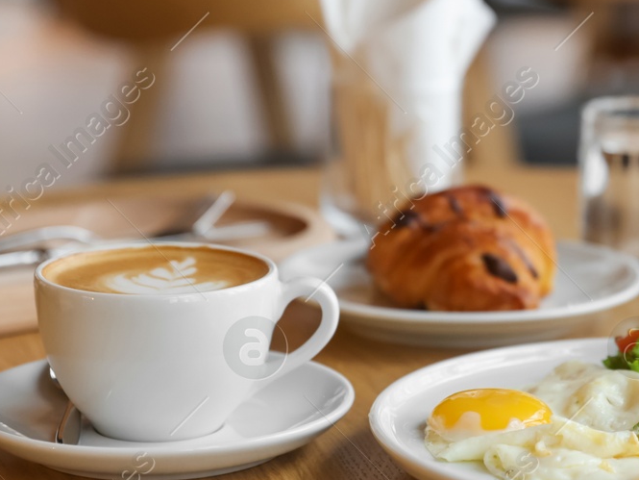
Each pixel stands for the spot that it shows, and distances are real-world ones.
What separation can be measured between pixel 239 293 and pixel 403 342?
268 millimetres

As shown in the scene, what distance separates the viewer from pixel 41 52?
6.64 meters

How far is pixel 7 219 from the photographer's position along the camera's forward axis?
1298 mm

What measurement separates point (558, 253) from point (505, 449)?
438 mm

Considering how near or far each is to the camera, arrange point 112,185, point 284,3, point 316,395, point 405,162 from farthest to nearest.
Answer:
1. point 284,3
2. point 112,185
3. point 405,162
4. point 316,395

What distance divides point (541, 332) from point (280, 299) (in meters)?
0.25

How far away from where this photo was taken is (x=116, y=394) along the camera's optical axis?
31.5 inches

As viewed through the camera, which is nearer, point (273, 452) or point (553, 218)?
point (273, 452)

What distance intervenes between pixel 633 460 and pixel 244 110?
4932 millimetres

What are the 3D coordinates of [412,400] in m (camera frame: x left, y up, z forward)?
(-0.05, -0.09, 0.84)

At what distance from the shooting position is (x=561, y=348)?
2.99 ft

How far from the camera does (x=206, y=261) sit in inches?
33.8

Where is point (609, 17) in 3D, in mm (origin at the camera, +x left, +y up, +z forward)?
(-1058, 809, 5401)

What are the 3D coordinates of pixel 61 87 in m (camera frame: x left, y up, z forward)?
(0.99, 0.59, 5.91)

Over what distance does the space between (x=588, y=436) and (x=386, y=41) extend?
58cm

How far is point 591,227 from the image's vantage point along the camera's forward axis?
1.19 meters

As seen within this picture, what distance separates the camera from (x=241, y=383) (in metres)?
0.81

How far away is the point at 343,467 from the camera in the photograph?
82 cm

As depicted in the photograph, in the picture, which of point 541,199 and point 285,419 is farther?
point 541,199

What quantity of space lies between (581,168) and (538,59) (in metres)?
5.50

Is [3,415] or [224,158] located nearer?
[3,415]

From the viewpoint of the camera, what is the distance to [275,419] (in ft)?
2.78

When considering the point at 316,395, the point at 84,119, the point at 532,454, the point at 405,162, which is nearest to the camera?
the point at 532,454
